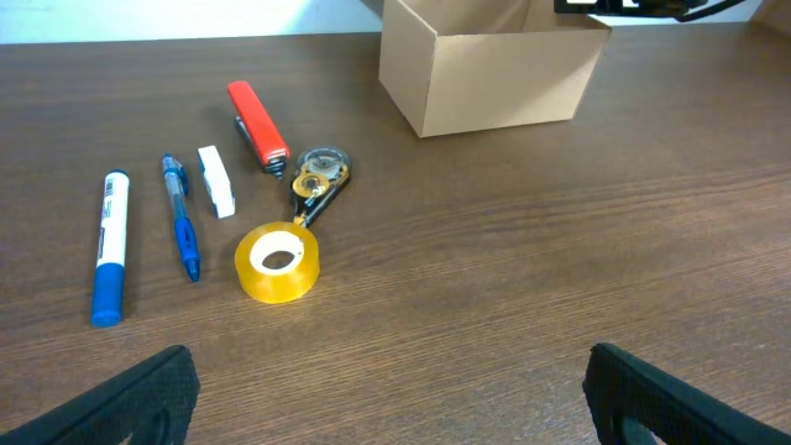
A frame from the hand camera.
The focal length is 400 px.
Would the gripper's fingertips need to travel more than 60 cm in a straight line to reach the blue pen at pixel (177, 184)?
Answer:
no
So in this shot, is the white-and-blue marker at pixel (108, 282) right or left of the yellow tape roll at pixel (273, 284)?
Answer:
left
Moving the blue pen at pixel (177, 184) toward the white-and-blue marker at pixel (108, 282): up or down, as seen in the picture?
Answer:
down
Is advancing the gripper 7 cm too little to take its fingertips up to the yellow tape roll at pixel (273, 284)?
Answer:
yes
